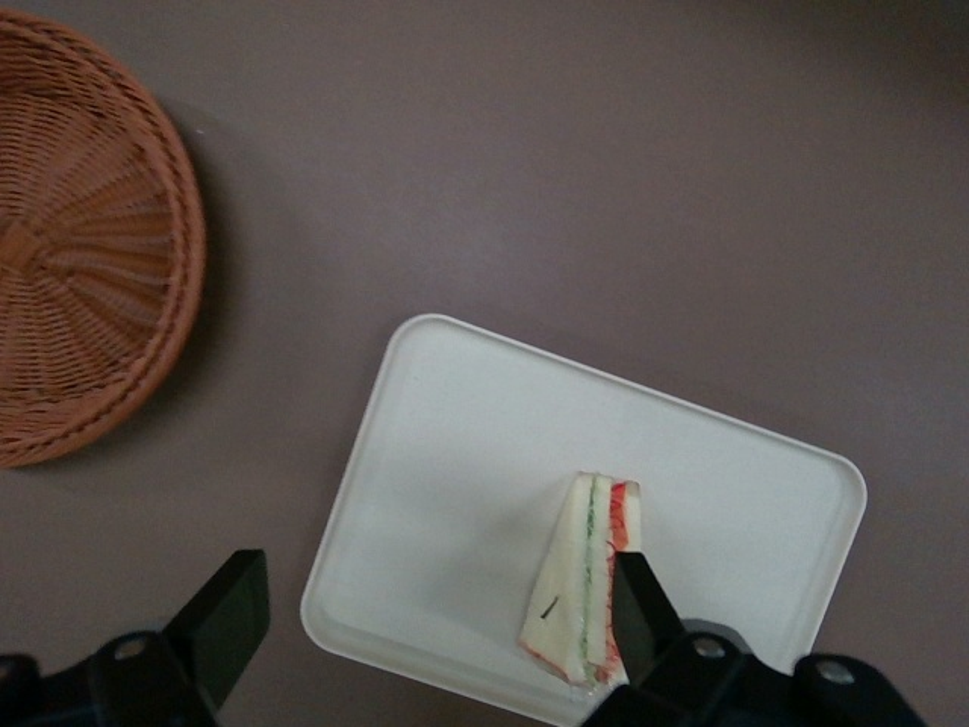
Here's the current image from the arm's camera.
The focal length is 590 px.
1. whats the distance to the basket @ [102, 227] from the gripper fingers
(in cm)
39.2 cm
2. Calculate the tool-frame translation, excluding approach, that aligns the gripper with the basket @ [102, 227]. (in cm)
left by 25.9 cm, up by 11.1 cm
